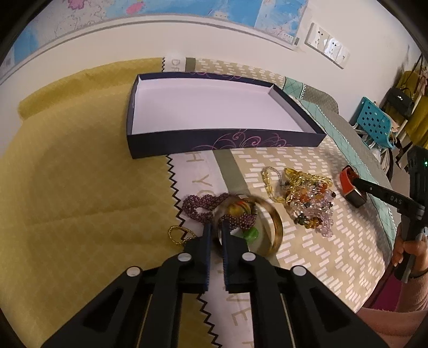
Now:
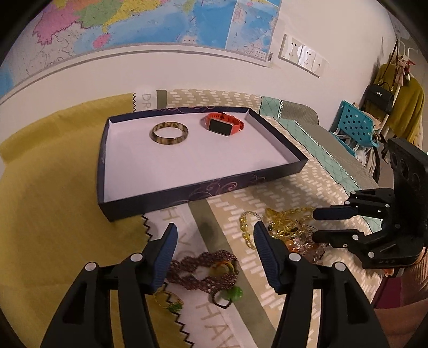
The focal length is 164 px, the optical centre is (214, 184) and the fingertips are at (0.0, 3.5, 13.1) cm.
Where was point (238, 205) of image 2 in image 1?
[259, 160]
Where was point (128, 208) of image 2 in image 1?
[155, 143]
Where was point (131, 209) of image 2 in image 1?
[157, 146]
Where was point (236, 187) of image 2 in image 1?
[258, 143]
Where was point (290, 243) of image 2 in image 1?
[308, 200]
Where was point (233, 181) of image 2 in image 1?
[257, 135]
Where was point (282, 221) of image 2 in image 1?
[301, 181]
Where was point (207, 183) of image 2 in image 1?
[234, 131]
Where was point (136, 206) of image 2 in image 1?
[163, 143]
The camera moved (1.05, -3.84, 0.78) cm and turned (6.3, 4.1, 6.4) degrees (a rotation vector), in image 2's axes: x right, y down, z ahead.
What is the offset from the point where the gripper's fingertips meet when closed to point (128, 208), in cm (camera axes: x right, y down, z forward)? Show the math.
In image 1: (155, 143)
Lens distortion: too large to triangulate
Estimated depth ≈ 14.1 cm
Right of the camera ≈ -8.2 cm
Down from the camera ≈ 2.3 cm
Offset = (right, down, depth) - fingertips = (-8.2, 2.3, 14.1) - (0.0, 3.5, 13.1) = (-8.2, -1.2, 1.0) cm
Between the fingers? no
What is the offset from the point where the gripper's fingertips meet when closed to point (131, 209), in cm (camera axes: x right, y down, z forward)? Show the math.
In image 1: (157, 146)
Lens distortion: too large to triangulate
Estimated depth ≈ 14.4 cm
Right of the camera ≈ -8.1 cm
Down from the camera ≈ 2.4 cm
Offset = (right, down, depth) - fingertips = (-8.1, 2.4, 14.4) - (0.0, 3.5, 13.1) = (-8.1, -1.1, 1.3) cm
Between the fingers? no
